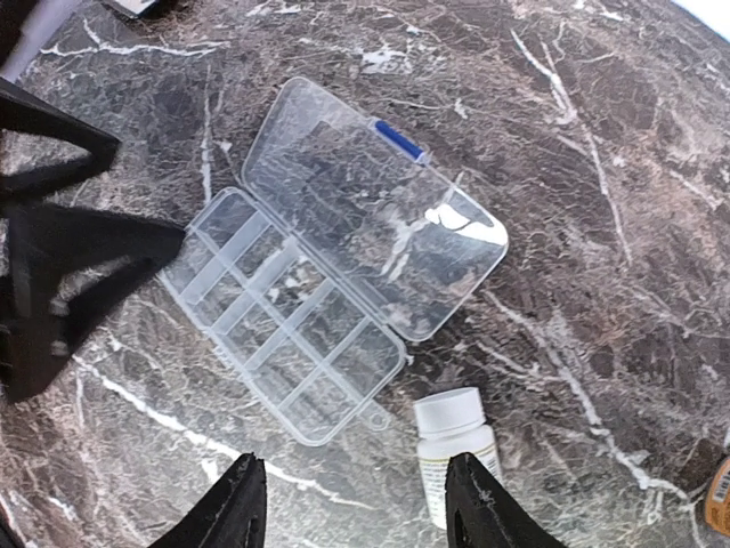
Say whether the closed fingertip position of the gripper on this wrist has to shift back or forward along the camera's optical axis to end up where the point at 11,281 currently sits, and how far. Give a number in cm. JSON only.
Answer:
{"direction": "back", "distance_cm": 2.4}

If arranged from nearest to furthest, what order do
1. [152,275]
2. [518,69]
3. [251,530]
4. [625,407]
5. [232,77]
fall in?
[251,530], [152,275], [625,407], [518,69], [232,77]

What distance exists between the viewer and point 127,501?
0.185 metres

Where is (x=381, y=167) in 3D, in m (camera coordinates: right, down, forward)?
(0.015, -0.058, 0.206)

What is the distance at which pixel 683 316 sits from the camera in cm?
16.6

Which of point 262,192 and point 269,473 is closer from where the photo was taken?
point 269,473

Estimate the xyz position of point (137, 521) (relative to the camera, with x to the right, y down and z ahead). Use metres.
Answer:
(-0.133, 0.150, 0.181)

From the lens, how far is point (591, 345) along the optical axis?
0.172 meters

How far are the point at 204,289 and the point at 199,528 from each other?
16.0cm

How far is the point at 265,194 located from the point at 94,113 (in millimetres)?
188

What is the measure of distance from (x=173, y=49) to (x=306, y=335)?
0.811 feet

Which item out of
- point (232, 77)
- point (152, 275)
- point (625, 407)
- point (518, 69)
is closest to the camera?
point (152, 275)

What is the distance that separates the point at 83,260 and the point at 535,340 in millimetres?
188

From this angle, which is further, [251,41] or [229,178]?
[251,41]

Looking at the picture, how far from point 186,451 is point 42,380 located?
11.3cm

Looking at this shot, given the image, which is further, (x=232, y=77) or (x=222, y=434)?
(x=232, y=77)

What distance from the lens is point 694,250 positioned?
0.171 m

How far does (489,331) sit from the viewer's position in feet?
0.594

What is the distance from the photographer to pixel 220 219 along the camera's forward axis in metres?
0.212

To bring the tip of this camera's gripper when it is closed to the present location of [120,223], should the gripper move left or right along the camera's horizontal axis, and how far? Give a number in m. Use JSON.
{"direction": "left", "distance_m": 0.073}

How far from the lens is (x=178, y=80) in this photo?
0.243 metres

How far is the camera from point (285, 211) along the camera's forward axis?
0.681 ft

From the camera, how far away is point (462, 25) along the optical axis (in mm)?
221

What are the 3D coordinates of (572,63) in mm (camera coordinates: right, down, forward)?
(145, -140, 206)

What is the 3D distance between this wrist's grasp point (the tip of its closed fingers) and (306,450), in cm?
9.7

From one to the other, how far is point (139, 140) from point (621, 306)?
31.8 centimetres

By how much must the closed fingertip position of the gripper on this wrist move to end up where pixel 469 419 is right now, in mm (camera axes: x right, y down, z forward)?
(46, 6, 53)
